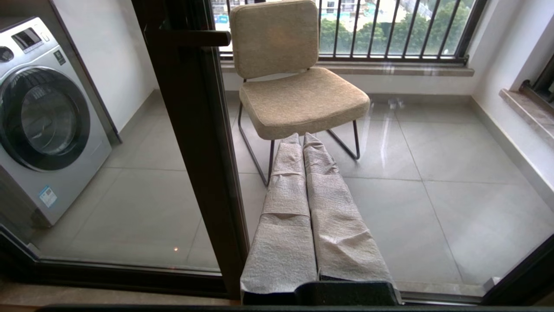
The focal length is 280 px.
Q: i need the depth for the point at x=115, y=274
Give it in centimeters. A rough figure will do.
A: 111 cm.
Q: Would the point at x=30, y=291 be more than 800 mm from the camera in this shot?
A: Yep.
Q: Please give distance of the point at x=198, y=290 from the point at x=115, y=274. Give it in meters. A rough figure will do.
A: 0.34 m.
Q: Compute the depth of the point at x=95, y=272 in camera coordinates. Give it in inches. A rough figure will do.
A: 44 in.
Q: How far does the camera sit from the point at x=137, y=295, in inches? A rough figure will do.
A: 43 in.
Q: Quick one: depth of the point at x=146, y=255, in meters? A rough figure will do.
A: 1.26 m.
